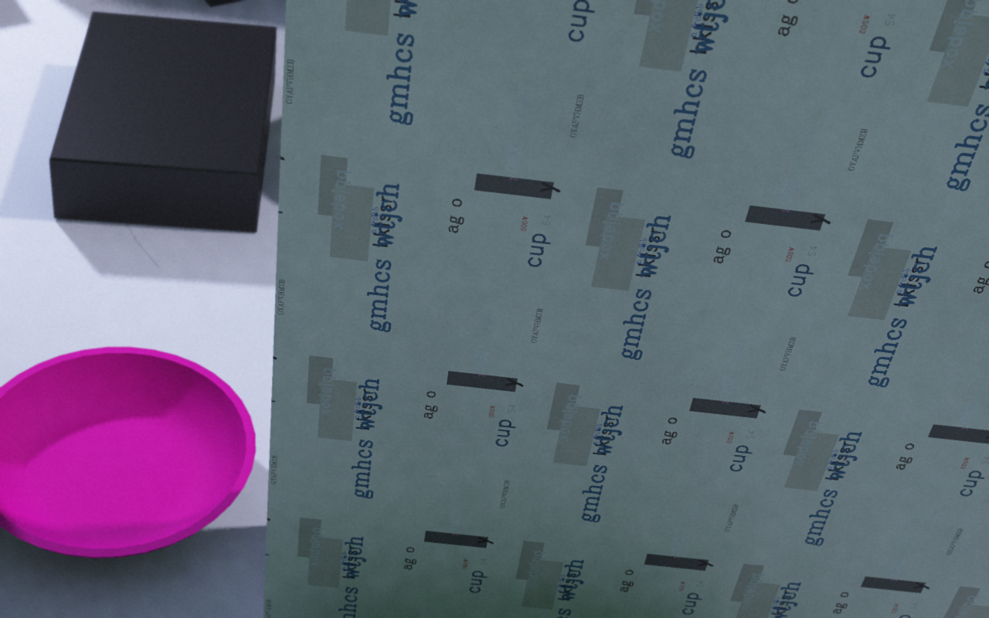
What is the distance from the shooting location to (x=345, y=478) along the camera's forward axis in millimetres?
391

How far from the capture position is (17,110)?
2.051 ft

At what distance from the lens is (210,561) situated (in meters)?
0.471

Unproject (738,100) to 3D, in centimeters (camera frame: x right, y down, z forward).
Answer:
(4.9, -4.2, 31.2)

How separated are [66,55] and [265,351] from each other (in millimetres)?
197

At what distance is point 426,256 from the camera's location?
34.2 centimetres

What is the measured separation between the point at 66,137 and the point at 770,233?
32.3 cm

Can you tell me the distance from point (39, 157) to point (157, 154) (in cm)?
6.4

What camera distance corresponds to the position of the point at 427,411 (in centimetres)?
37.4

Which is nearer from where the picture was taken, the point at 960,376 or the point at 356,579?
the point at 960,376

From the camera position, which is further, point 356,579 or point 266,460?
point 266,460

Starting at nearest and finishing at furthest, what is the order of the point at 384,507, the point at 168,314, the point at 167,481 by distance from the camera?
1. the point at 384,507
2. the point at 167,481
3. the point at 168,314

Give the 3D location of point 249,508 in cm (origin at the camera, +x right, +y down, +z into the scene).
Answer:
(-7.7, 6.3, 48.8)

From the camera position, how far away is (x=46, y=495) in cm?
47.7

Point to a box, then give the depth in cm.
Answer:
(166, 123), 58.3 cm

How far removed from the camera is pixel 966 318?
0.349m

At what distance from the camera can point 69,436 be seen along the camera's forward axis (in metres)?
0.495

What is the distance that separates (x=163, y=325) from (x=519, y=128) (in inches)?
10.21
